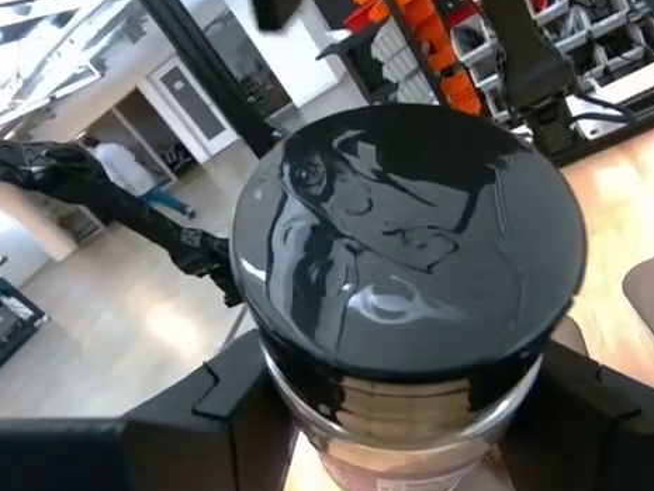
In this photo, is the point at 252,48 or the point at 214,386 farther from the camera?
the point at 252,48

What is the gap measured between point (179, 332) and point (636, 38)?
3.126m

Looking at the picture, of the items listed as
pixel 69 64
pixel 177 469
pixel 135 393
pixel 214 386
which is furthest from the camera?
pixel 69 64

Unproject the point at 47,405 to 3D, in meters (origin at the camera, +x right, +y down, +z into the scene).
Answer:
(-2.231, 1.281, 3.647)

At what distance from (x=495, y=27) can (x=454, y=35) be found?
173.8 centimetres

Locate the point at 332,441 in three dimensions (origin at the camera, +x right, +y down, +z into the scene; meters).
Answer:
(0.001, 0.030, 0.069)

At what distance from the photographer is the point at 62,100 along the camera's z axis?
16.805ft

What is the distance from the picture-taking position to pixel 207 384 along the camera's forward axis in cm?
6.8

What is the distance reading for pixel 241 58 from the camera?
5188 millimetres

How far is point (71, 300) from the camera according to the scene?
5.294m

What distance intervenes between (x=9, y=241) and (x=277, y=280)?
618.8 centimetres

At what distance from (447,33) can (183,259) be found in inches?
76.99

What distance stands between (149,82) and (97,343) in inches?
120.92

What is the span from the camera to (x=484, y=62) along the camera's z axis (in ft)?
6.606

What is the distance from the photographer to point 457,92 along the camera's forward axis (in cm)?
248.8

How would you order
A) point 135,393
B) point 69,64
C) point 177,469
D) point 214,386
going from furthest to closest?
point 69,64
point 135,393
point 214,386
point 177,469

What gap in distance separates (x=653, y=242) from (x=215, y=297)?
3.193 m

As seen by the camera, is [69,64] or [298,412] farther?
[69,64]

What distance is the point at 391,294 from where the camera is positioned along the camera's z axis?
5.0 centimetres

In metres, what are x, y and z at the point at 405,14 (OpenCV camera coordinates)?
(0.419, -1.223, 2.399)

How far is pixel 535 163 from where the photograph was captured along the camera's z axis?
61 millimetres

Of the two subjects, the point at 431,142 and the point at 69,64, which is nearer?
the point at 431,142

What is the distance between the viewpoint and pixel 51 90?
490.6 centimetres
